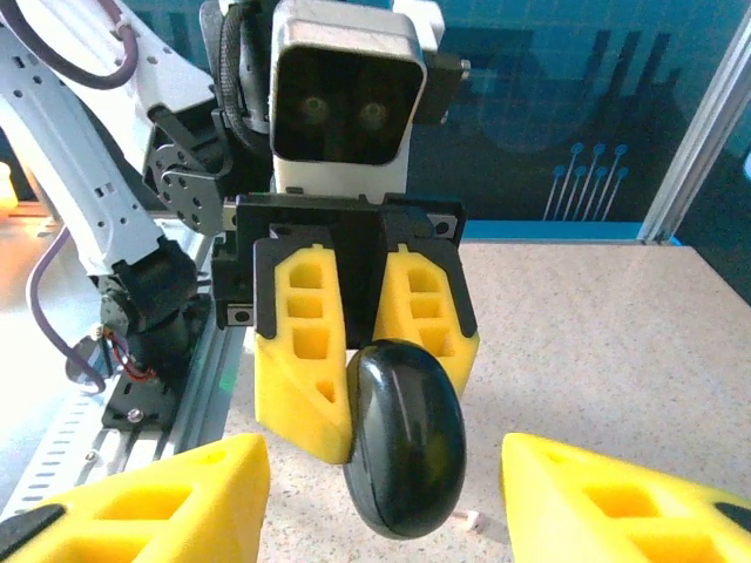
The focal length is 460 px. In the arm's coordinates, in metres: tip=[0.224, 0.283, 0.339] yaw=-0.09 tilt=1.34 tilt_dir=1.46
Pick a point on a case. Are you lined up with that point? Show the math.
Case: at (405, 439)
Spot straight below the gripper: (379, 489)
Gap right in the image ≈ 0.005 m
Gap up in the image ≈ 0.007 m
Image right, in the arm's axes = (cos(yaw), sin(yaw)) = (cos(-0.09), sin(-0.09)) = (0.996, -0.090)
Image up, in the arm's axes = (-sin(yaw), cos(yaw)) = (0.090, 0.996)
Move = gap right * image right + gap up * image up = 0.005 * (0.996, -0.090) + 0.007 * (0.090, 0.996) = (0.006, 0.007) m
Goal = tip + move = (0.224, 0.283) + (0.006, 0.007) = (0.230, 0.290) m
Distance to move = sqrt(0.006^2 + 0.007^2) = 0.009 m
Lined up (within 0.02 m)? 0.009 < 0.02, so yes
